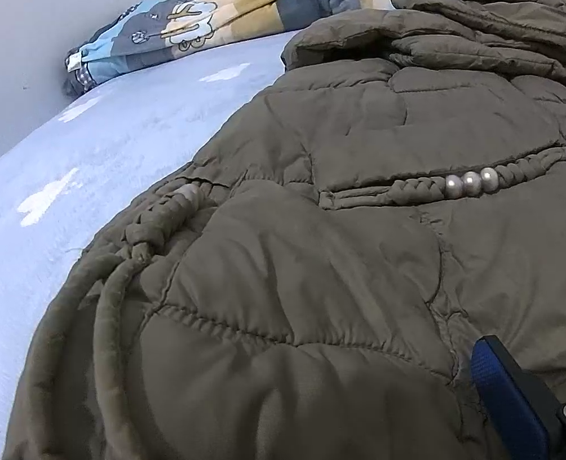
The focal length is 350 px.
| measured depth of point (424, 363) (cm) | 9.1 |
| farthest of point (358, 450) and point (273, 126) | point (273, 126) |
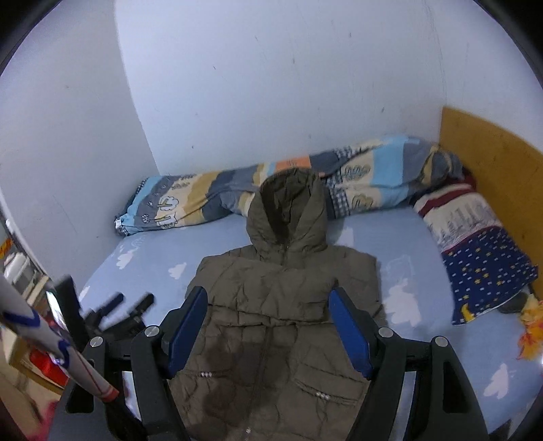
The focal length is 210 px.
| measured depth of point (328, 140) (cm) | 104.2 |
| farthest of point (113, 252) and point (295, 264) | point (113, 252) |
